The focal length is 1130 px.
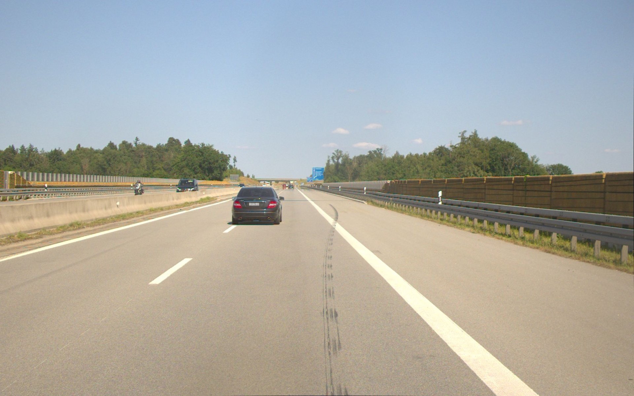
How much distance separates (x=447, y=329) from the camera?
468 inches

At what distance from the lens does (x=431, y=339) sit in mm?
11114

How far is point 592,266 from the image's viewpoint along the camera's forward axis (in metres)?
21.3

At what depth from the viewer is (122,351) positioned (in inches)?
400

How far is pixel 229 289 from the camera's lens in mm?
16064

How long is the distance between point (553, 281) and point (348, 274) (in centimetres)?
338

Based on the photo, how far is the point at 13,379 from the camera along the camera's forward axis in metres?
8.75

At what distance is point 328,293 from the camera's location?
1567 centimetres

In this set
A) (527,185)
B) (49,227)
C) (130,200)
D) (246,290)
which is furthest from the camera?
(130,200)

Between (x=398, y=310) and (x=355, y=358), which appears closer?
(x=355, y=358)

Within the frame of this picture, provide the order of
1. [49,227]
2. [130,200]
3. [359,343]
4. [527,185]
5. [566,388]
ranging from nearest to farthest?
[566,388] < [359,343] < [49,227] < [527,185] < [130,200]

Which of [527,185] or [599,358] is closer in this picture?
[599,358]

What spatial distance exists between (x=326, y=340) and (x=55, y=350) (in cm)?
257

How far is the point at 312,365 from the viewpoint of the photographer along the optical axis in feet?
30.9

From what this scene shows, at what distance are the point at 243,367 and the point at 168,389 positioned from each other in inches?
50.2

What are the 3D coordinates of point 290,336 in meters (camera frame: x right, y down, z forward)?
(-0.25, 1.41, 11.26)

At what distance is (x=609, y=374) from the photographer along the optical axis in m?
9.11

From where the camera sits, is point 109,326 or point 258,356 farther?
point 109,326

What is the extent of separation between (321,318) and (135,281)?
5346 millimetres

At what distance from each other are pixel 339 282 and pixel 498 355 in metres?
7.39

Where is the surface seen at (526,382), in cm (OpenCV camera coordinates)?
(163, 145, 872)

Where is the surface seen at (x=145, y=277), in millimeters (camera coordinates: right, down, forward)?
(-2694, 1326, 18040)

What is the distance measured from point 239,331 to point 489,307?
12.6ft
